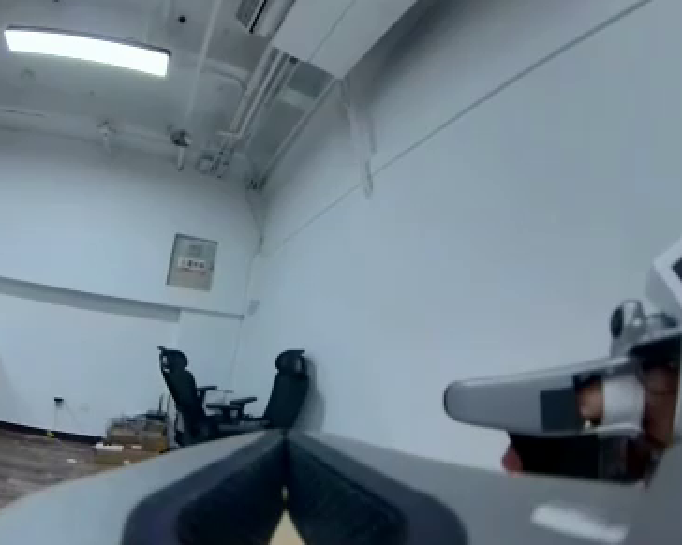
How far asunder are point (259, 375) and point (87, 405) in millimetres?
1654

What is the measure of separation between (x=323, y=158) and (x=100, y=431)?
3.066 m

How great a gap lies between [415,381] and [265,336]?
1.503m

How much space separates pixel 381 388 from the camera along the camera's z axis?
1.209 m

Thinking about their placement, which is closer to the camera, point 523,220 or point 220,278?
point 523,220

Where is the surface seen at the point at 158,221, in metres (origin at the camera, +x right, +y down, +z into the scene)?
(-1.725, -0.525, 2.338)

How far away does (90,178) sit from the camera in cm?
199.1

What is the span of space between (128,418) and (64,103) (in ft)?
9.846

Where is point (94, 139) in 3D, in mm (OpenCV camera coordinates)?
(-2349, -1421, 2015)

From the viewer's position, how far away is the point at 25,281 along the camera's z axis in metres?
1.530

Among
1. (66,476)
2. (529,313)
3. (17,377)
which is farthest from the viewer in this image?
(17,377)

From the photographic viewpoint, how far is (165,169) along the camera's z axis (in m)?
2.461

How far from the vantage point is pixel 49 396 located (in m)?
1.504

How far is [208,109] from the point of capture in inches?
86.09

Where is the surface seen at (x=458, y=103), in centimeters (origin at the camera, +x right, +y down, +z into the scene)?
(53.3, -72.6, 115.9)

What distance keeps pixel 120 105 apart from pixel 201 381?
2.731m

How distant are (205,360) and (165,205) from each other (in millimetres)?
1599

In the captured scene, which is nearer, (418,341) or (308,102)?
(418,341)

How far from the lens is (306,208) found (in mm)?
2138

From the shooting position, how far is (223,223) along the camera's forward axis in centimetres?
272.4

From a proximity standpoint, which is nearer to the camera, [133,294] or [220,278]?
[133,294]

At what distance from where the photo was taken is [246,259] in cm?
278.8

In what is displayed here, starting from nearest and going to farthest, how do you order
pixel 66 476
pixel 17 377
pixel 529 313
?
pixel 529 313
pixel 66 476
pixel 17 377
